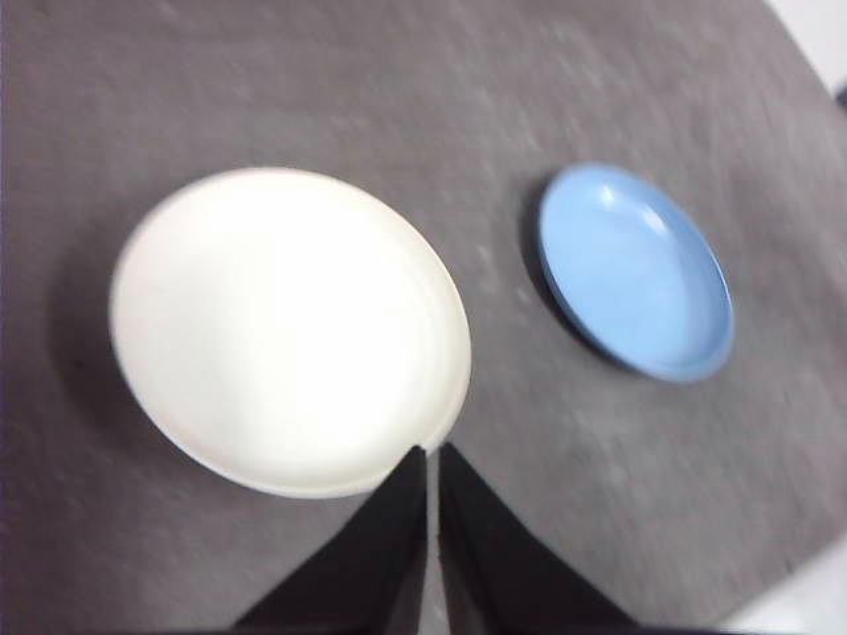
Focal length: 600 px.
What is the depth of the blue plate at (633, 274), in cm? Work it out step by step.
Actual span ≈ 20.4 cm
Opposite edges: (548, 188), (723, 363)
Span in pixels = sqrt((723 - 548)^2 + (363 - 188)^2) = 247 px
Depth = focal length * actual span / span in pixels = 600 * 20.4 / 247 = 49.6 cm
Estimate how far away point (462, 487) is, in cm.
10.1
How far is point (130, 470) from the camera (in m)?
0.292
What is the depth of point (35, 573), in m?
0.257
